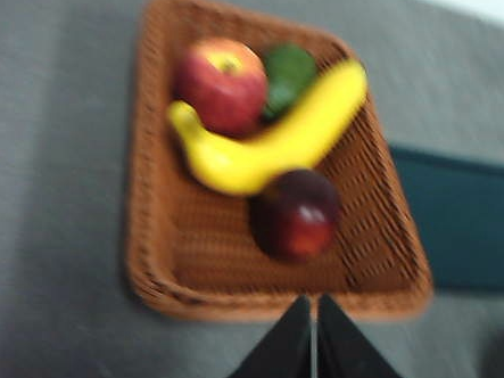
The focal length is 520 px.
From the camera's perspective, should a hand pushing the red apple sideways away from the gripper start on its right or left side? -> right
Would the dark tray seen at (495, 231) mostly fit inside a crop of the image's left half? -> no
